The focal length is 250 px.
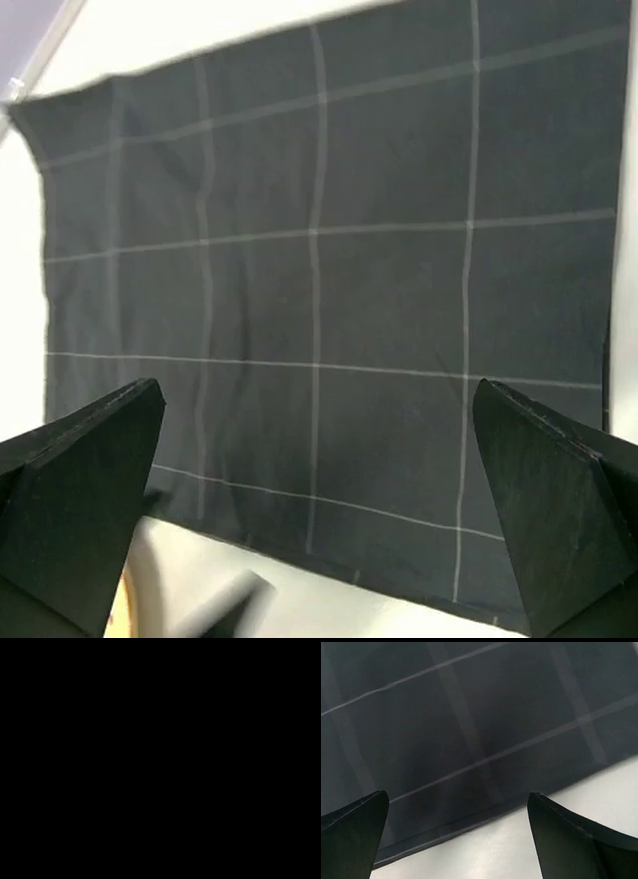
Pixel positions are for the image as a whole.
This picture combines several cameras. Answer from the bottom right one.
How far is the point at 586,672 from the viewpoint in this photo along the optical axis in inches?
8.83

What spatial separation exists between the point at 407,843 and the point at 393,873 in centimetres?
3.1

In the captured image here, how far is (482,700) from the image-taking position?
8.36 inches

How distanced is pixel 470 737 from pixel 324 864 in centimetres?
14.8

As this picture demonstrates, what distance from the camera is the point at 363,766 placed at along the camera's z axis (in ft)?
0.654

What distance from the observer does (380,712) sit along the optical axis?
0.202 m

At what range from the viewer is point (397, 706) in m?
0.203

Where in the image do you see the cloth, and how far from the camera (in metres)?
(457, 707), 0.209 metres

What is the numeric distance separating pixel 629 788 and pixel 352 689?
0.258m

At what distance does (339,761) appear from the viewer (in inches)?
7.77

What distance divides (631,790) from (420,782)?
19.1 centimetres

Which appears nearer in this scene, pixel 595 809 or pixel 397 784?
pixel 397 784

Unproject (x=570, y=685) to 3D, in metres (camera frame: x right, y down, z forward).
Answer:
(0.079, -0.065, 0.222)

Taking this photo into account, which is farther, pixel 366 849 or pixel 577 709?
pixel 577 709

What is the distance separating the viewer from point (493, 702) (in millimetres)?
214

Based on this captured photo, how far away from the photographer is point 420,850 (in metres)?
0.206

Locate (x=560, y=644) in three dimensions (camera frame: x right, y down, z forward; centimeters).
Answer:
(7.0, -10.0, 22.1)

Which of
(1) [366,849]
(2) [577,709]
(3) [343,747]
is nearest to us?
(1) [366,849]
